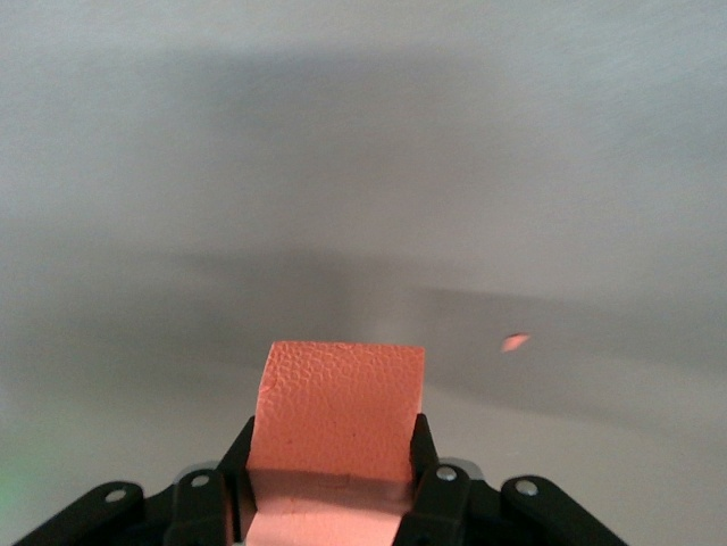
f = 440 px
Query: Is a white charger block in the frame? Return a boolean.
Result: False
Query: Relative to the camera, is the spot at 212,242 farther off than the orange block located at 340,415? Return a boolean. If something is missing from the image, reply can't see it.
Result: True
